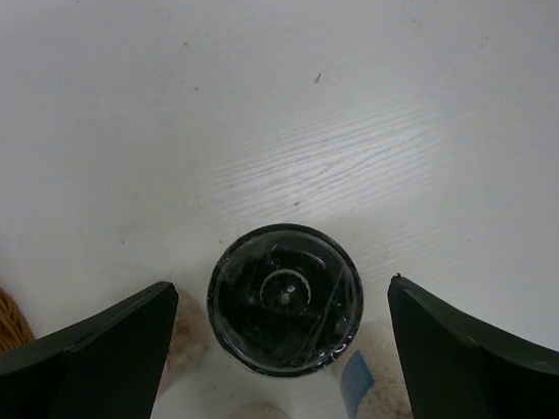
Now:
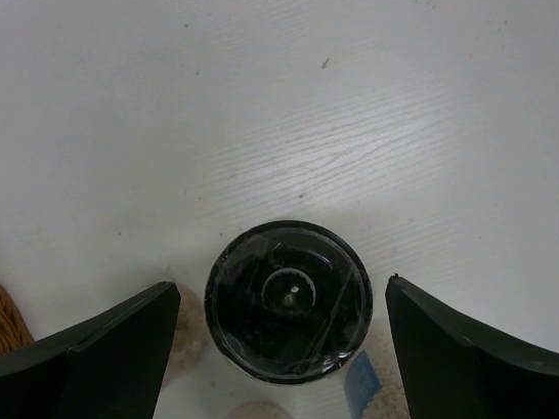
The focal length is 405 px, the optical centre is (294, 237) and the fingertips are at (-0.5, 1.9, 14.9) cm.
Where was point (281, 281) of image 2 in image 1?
[278, 281]
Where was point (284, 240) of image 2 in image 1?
[280, 242]
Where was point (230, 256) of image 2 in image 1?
[231, 258]
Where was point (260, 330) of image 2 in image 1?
[259, 326]
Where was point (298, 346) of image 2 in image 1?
[295, 341]
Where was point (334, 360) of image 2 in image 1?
[328, 353]
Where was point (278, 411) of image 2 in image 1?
[277, 412]
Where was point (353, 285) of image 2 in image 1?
[345, 283]
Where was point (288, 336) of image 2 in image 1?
[285, 331]
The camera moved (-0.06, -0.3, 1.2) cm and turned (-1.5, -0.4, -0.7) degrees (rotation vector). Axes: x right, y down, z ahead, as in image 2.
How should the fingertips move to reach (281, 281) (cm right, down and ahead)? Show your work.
In image 1: (278, 281)
Lens distortion: small, but the point shifts too little to triangulate reliably
Estimated depth ≈ 14.5 cm
Right of the camera = (x - centre x) * depth / focal length = (281 - 294) * 14.5 / 405 = -0.5 cm
Down from the camera = (y - centre y) * depth / focal length = (281 - 237) * 14.5 / 405 = 1.6 cm
Offset = (right, down, depth) - fingertips = (-0.5, 1.6, 14.5) - (-0.5, 1.9, 14.9) = (0.0, -0.3, -0.4) cm
Between the fingers? yes
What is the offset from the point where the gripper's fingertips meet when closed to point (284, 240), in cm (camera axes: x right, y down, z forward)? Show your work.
In image 1: (280, 242)
Lens distortion: small
Without the rotation = (280, 242) rotated by (1.5, 0.4, 0.7) degrees = (283, 231)
Shift in y = 231 - 240 = -9 px, too small to triangulate
Estimated depth ≈ 14.5 cm
Right of the camera = (x - centre x) * depth / focal length = (284 - 294) * 14.5 / 405 = -0.4 cm
Down from the camera = (y - centre y) * depth / focal length = (240 - 237) * 14.5 / 405 = 0.1 cm
Offset = (right, down, depth) - fingertips = (-0.4, 0.1, 14.5) - (-0.5, 1.9, 14.9) = (0.1, -1.8, -0.4) cm
Between the fingers? maybe
